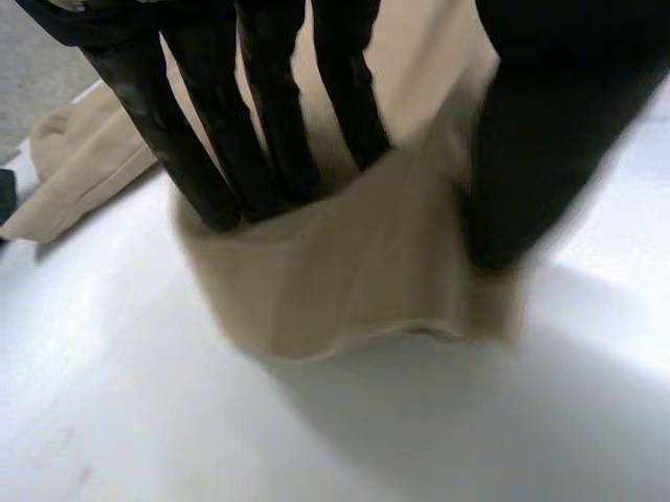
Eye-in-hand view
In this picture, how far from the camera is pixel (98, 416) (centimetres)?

16.5 centimetres

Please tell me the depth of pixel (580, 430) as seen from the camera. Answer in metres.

0.105 metres

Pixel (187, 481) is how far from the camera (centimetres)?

13.6 centimetres

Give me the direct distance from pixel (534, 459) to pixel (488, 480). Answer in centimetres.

1.3 centimetres

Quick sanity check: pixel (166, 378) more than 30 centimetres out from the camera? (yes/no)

No

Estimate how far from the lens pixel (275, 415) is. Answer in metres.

0.137 metres

